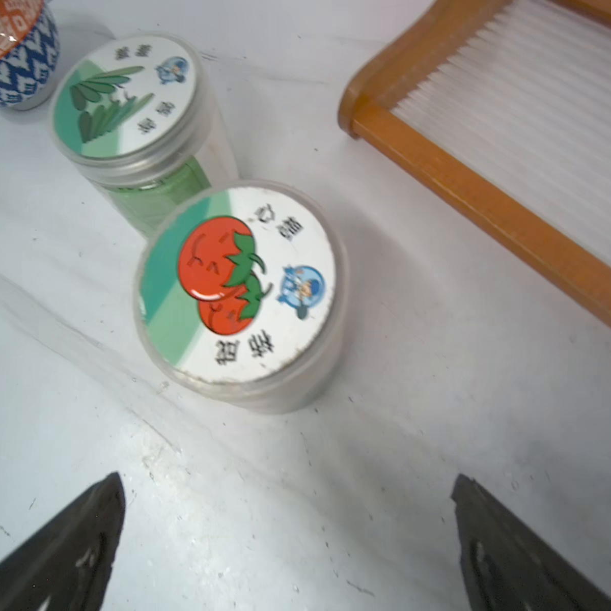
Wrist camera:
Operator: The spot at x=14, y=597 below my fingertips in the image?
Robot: yes
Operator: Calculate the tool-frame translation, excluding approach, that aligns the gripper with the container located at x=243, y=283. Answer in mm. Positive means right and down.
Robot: [-16, -39]
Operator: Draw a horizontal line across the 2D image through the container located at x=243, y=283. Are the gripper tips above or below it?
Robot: below
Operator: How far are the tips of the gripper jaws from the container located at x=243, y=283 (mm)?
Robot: 67
